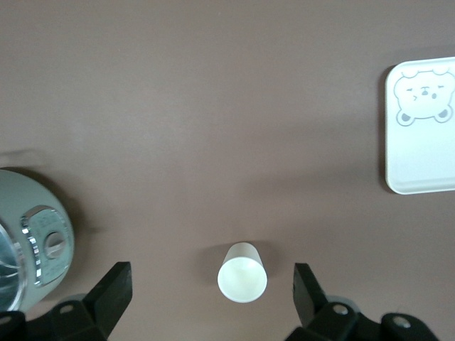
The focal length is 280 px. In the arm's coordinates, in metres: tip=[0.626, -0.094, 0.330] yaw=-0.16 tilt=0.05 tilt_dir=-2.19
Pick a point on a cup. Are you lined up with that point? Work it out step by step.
Cup: pixel (242, 276)
Going straight down, the gripper lands at: (228, 184)
Error right in the image ≈ 0.023 m
Error up in the image ≈ -0.134 m
Image right, in the arm's axes = (cos(yaw), sin(yaw)) = (cos(-0.16), sin(-0.16)) = (0.987, -0.159)
Image up, in the arm's axes = (-sin(yaw), cos(yaw)) = (0.159, 0.987)
Move = error right × image right + error up × image up = 0.023 × (0.987, -0.159) + (-0.134) × (0.159, 0.987) = (0.001, -0.136) m
Goal = tip + move = (0.626, -0.094) + (0.001, -0.136) = (0.627, -0.230) m
Distance to move = √(0.001² + (-0.136)²) = 0.136 m
Lined up (within 0.02 m)? 0.136 ≥ 0.02, so no
